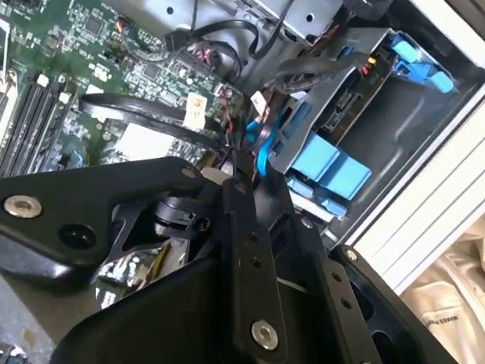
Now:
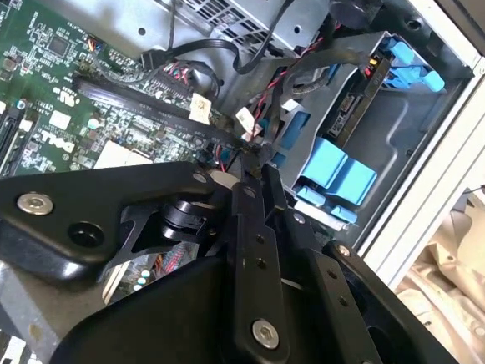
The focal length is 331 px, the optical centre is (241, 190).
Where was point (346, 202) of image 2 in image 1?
[336, 196]
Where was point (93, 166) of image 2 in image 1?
[122, 136]
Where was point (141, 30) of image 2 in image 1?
[169, 9]
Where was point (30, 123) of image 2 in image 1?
[68, 95]
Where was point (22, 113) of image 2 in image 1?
[63, 86]
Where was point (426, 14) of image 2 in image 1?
[431, 14]
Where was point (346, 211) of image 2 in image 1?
[335, 204]
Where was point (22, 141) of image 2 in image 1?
[62, 111]
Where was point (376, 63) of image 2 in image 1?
[375, 62]
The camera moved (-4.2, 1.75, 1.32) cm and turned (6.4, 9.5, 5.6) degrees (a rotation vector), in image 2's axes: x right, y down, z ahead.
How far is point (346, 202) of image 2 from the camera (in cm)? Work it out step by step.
Match in image 1: (336, 196)
Lens distortion: small
Without the rotation = (336, 196) rotated by (-6.4, -9.5, -5.6) degrees = (281, 226)
Parallax in x = 281 - 346 = -65 px
Pixels from centre = 281 - 241 = 40 px
Depth = (focal length * move right - pixels from centre * move ahead) / parallax = (331 * (-4.2) - 40 * 1.32) / (-65) = (-1390.2 - 52.8) / (-65) = -1443 / (-65) = 22.2 cm
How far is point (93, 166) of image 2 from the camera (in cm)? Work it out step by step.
Match in image 1: (122, 136)
Lens distortion: small
Without the rotation = (122, 136) rotated by (-6.4, -9.5, -5.6) degrees = (54, 186)
Parallax in x = 54 - 93 = -39 px
Pixels from centre = 54 - 241 = -187 px
Depth = (focal length * move right - pixels from centre * move ahead) / parallax = (331 * (-4.2) - (-187) * 1.32) / (-39) = (-1390.2 - (-246.84)) / (-39) = -1143.36 / (-39) = 29.3 cm
